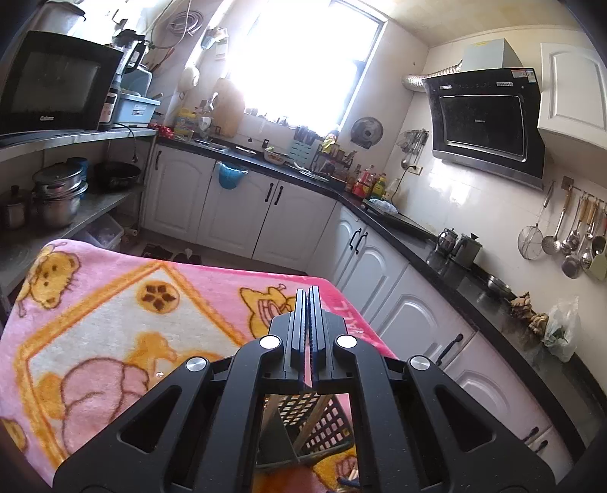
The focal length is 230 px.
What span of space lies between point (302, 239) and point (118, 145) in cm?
145.0

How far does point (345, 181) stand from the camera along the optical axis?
1.852 m

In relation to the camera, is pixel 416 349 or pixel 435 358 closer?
pixel 435 358

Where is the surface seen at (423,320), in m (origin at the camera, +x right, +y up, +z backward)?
(0.405, -0.263, -0.677)

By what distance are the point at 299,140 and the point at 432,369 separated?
1997 mm

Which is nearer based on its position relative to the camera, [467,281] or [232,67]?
[467,281]

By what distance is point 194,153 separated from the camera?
1.233 metres

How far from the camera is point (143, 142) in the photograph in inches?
42.62

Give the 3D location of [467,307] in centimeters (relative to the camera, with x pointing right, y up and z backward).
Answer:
(46.1, -18.4, -52.0)

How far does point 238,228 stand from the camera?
149.8 centimetres

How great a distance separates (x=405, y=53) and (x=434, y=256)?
2.166 m

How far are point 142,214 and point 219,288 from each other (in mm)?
1230

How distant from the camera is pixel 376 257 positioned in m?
1.033

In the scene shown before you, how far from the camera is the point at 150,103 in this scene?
915 mm

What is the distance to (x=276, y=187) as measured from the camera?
1429 millimetres

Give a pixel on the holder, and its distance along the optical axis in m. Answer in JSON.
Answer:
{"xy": [315, 421], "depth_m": 0.207}

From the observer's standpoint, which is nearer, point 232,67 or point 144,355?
point 144,355

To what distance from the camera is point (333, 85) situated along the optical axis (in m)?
1.778
